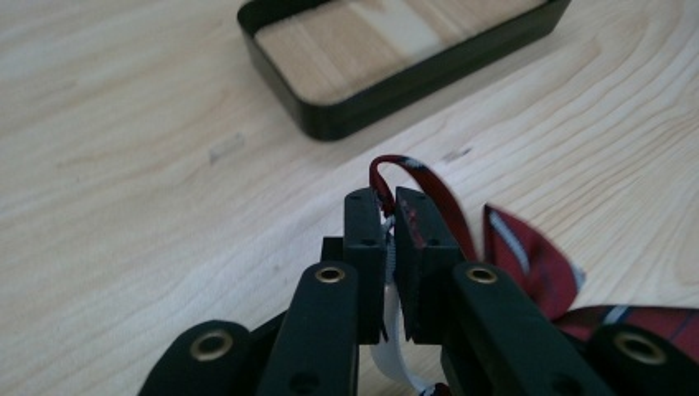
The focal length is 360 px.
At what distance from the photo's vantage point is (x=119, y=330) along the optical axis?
15.1 centimetres

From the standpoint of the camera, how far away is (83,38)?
9.33 inches

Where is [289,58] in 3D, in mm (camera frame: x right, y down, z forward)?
(-37, -84, 216)

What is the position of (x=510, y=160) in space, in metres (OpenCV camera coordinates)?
(0.087, -0.020, 0.193)

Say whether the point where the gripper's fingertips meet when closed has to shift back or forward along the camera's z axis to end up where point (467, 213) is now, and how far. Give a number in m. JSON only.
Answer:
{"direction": "forward", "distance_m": 0.064}

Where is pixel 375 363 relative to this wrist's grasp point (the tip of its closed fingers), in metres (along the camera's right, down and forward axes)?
(0.000, 0.055, 0.021)

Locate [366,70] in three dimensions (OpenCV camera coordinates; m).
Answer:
(0.010, -0.076, 0.212)

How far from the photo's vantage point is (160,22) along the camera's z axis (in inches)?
9.66

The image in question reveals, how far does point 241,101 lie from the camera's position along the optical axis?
0.212m

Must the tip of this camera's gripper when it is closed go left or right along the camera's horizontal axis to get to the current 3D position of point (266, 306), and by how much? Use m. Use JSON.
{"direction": "left", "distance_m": 0.046}

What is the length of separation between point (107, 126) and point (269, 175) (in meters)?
0.101

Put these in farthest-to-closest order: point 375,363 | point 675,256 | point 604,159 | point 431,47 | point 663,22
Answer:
point 663,22
point 431,47
point 604,159
point 675,256
point 375,363

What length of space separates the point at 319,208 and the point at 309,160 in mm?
29

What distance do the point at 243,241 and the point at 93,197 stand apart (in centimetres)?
8.4

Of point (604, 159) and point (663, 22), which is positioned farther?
point (663, 22)

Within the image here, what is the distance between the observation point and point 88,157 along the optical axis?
0.631 feet

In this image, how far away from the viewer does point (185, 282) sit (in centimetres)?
16.1

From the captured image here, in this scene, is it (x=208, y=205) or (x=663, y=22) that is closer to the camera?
(x=208, y=205)

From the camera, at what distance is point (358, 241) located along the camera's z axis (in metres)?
0.080

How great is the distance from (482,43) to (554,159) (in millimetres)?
76

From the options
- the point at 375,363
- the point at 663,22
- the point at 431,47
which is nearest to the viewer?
the point at 375,363

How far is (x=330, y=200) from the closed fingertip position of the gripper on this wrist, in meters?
0.071

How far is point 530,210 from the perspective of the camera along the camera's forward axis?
0.179 metres

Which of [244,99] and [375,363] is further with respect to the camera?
[244,99]

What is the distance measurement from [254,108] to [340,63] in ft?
0.189

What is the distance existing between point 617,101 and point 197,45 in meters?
0.266

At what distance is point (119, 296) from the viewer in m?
0.158
